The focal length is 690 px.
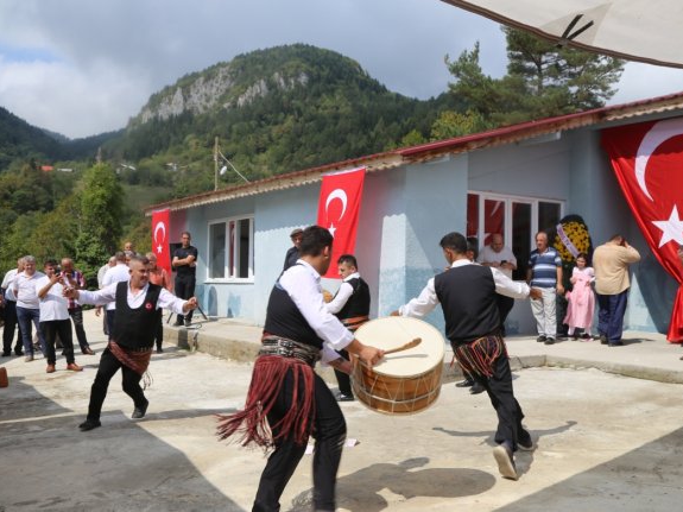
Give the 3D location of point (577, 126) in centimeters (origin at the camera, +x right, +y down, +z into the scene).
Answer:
(363, -199, 1060)

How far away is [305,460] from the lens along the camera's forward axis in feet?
17.1

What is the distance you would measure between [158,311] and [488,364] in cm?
333

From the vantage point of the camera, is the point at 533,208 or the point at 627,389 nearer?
the point at 627,389

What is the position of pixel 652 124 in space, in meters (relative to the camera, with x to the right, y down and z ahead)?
(4.74, -2.01, 10.52)

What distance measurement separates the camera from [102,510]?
4.12 metres

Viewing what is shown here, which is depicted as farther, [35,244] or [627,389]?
[35,244]

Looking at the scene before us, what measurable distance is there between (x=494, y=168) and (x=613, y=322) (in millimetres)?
2916

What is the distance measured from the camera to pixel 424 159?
30.4ft

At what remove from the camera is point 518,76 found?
32.2 metres

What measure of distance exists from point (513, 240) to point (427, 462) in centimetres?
684

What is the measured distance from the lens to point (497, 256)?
10.2 m

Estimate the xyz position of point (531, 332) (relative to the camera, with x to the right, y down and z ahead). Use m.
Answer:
(3.13, 1.25, 11.35)

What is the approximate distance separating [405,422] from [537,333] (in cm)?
573

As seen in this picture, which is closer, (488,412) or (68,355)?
(488,412)

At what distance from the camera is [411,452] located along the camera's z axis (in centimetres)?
529

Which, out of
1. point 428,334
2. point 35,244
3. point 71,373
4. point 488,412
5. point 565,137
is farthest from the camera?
point 35,244

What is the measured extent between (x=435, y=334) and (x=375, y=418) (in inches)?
90.4

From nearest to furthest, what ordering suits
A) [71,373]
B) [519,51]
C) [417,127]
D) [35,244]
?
[71,373], [519,51], [35,244], [417,127]

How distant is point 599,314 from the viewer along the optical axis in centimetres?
1021

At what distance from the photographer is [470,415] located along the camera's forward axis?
257 inches

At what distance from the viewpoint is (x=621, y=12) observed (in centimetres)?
300

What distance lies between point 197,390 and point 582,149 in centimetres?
739
